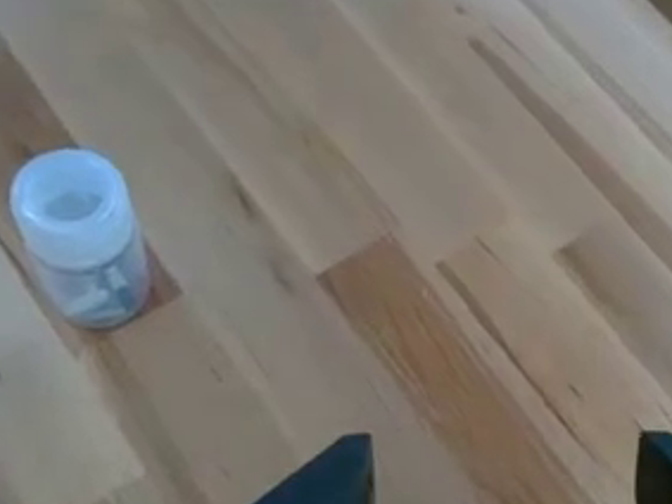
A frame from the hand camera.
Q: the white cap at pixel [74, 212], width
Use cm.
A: 3.0 cm
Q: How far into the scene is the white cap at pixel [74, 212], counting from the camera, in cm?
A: 22.4 cm
